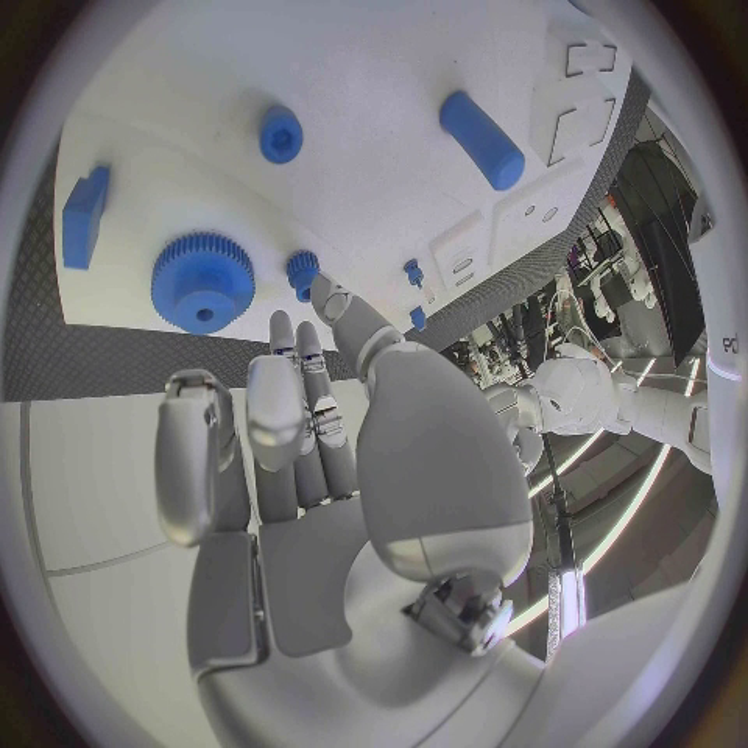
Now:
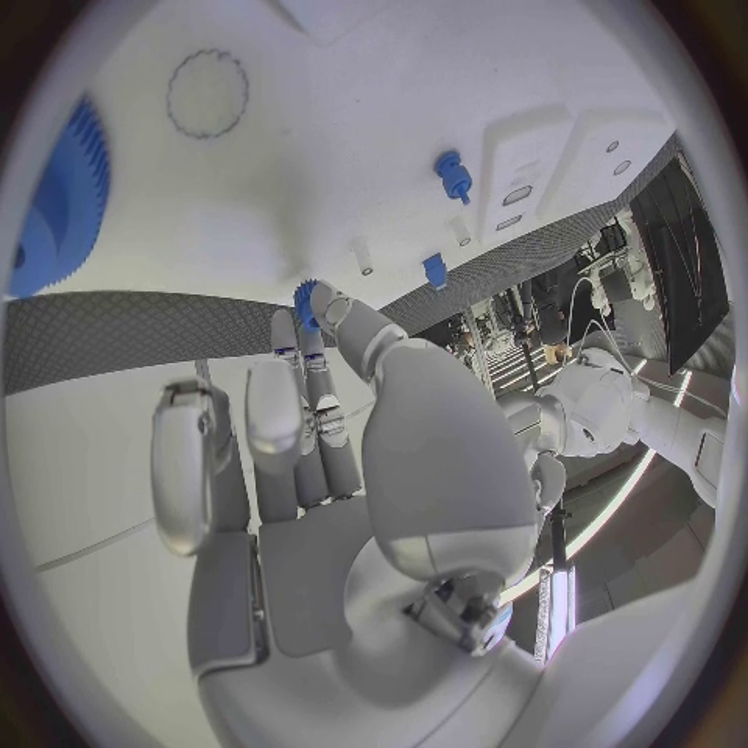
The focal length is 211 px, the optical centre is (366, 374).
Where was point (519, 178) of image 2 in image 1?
[459, 257]
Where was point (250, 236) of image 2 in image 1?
[306, 314]
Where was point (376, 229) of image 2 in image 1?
[374, 302]
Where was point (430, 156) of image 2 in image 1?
[400, 264]
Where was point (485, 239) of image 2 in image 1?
[451, 292]
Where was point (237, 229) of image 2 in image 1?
[301, 311]
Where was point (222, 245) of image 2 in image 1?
[291, 318]
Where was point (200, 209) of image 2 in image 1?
[285, 303]
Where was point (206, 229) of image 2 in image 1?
[285, 311]
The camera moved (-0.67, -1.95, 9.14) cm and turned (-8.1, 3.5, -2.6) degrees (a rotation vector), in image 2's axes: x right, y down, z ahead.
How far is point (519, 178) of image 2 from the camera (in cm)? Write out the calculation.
Match in image 1: (459, 257)
Lens distortion: too large to triangulate
Depth by eye ≈ 8.8 cm
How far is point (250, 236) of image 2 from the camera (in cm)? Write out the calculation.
Match in image 1: (306, 314)
Lens distortion: too large to triangulate
Depth by eye ≈ 8.6 cm
